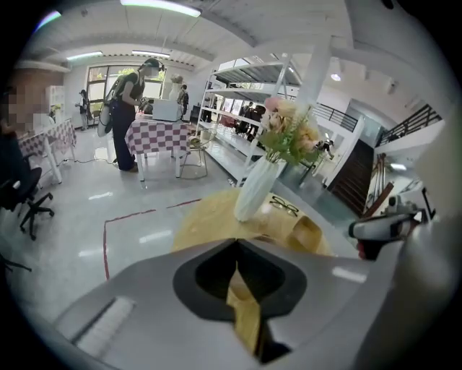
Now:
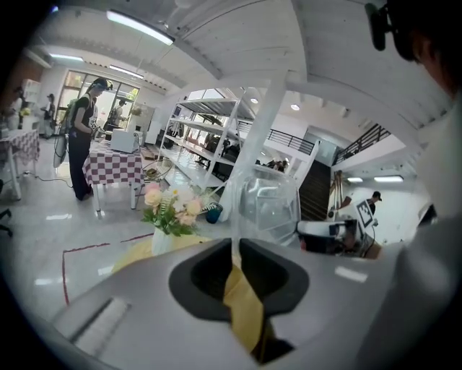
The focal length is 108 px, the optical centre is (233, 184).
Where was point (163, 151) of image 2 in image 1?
[201, 123]
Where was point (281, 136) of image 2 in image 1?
[322, 109]
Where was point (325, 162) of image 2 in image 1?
[368, 142]
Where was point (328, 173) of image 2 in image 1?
[371, 155]
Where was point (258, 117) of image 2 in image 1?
[306, 82]
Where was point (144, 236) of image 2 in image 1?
[192, 202]
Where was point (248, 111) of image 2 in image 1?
[294, 76]
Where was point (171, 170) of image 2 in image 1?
[209, 142]
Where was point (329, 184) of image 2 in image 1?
[371, 167]
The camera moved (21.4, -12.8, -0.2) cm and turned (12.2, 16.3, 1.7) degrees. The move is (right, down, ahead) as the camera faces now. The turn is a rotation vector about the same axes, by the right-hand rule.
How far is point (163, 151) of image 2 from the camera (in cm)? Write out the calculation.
Same point in image 1: (201, 123)
Lens distortion: too large to triangulate
Depth: about 228.8 cm
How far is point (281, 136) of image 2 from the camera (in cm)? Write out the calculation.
Same point in image 1: (322, 109)
Lens distortion: too large to triangulate
Depth: about 658.8 cm
